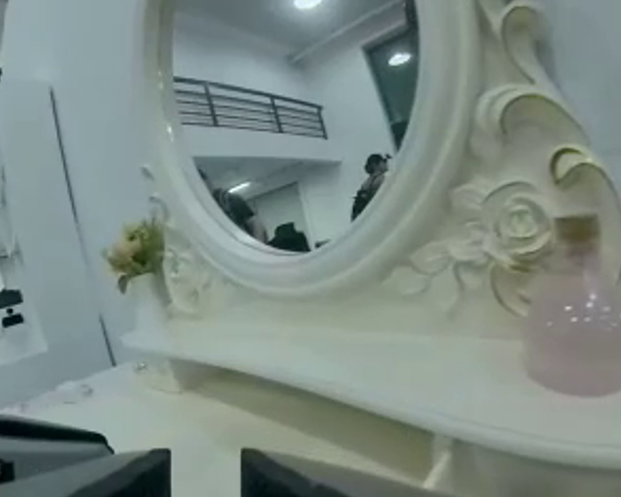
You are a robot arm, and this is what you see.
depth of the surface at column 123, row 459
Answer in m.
0.073m
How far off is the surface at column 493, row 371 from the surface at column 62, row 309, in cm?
130.4cm
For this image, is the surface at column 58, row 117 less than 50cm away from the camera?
no
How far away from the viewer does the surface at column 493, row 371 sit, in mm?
229mm
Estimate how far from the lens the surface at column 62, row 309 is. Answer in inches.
37.5in
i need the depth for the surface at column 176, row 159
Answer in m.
0.536m
